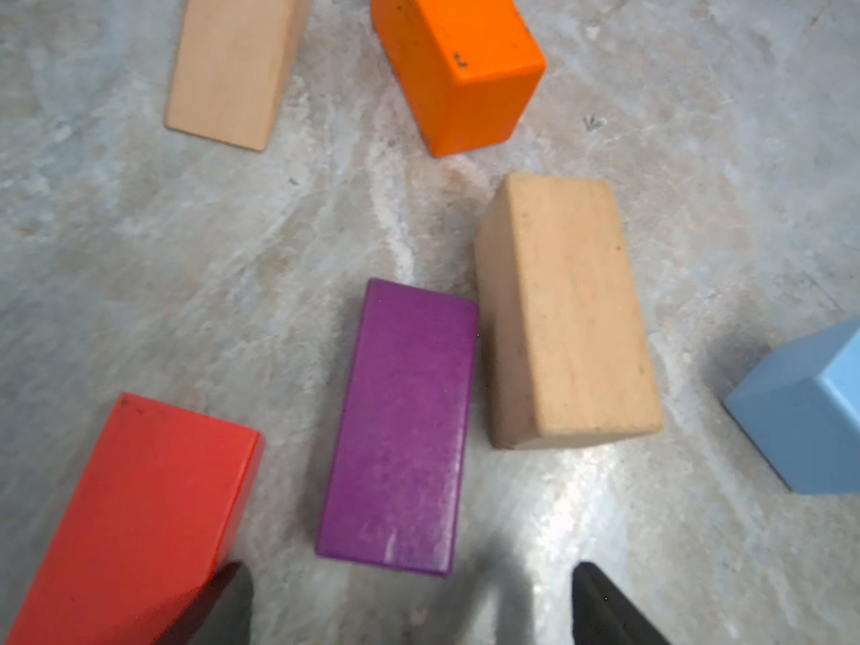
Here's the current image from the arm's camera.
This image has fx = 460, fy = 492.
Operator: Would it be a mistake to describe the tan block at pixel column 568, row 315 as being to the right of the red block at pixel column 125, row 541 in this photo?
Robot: No.
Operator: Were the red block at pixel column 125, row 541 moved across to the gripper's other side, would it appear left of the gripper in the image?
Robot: No.
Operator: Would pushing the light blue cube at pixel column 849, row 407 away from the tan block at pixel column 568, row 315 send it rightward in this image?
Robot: Yes.
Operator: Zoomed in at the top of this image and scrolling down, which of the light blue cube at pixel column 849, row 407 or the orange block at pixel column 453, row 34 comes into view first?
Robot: The orange block.
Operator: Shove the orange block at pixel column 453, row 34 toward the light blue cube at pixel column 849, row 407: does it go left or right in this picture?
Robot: Right.
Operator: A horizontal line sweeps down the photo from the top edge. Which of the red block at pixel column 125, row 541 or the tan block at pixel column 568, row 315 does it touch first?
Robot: The tan block.
